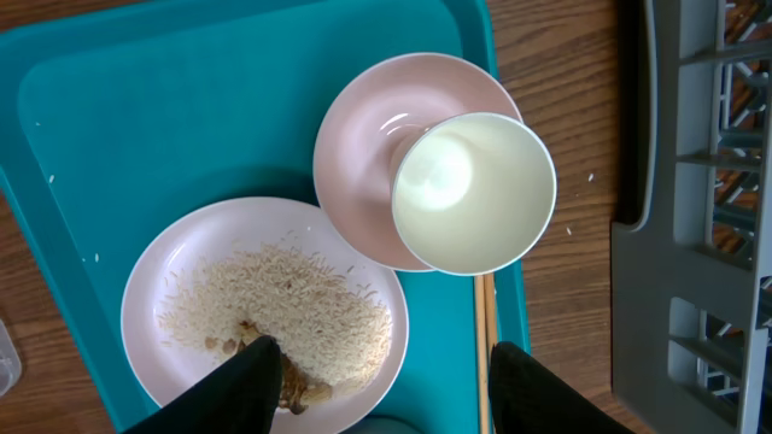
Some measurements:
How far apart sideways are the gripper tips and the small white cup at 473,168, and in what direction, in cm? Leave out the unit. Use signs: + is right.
5.5
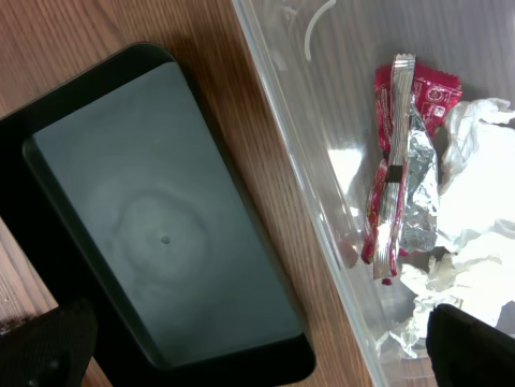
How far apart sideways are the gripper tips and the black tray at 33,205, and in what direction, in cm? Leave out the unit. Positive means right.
-19.3
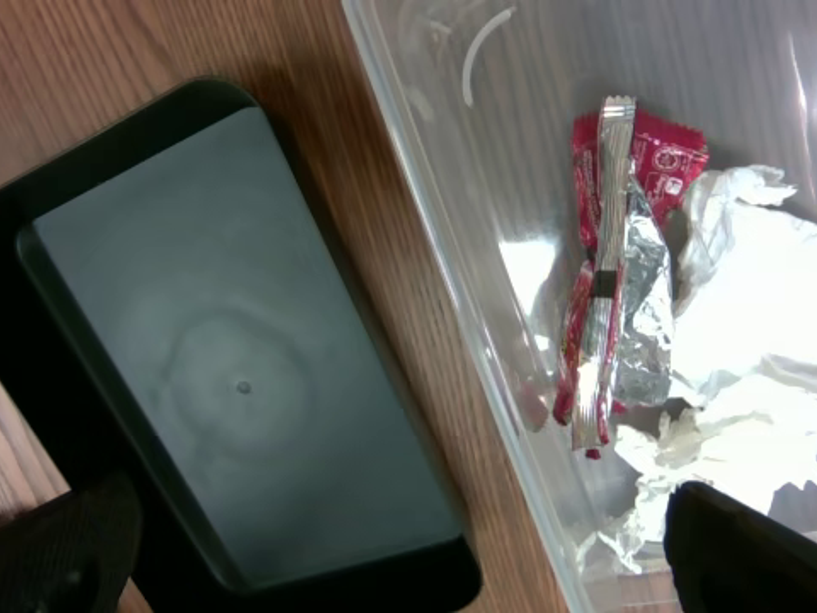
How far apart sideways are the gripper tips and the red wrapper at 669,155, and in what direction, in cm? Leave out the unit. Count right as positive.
9.6
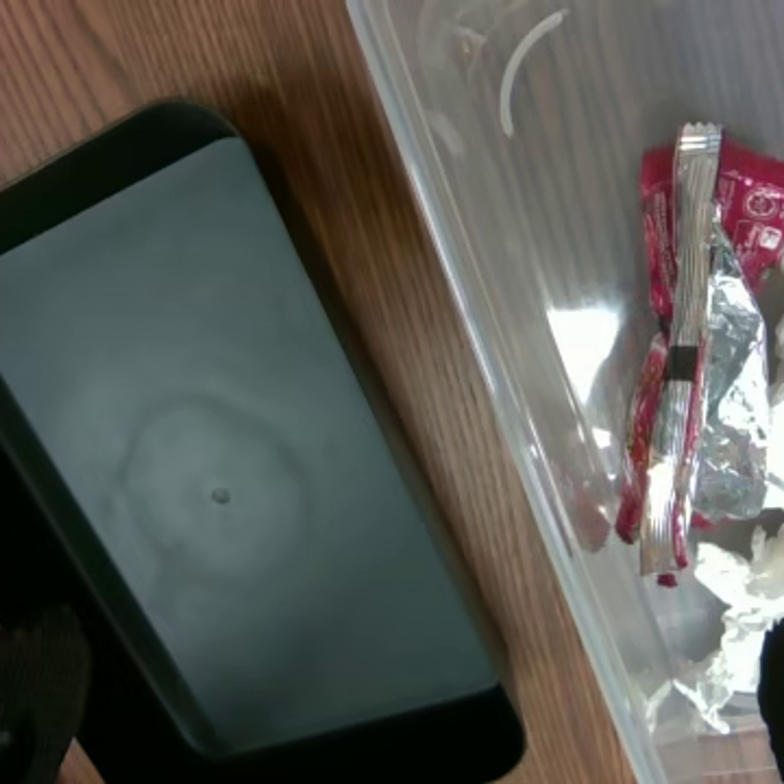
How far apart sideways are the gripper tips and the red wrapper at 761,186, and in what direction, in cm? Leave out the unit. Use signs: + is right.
9.5
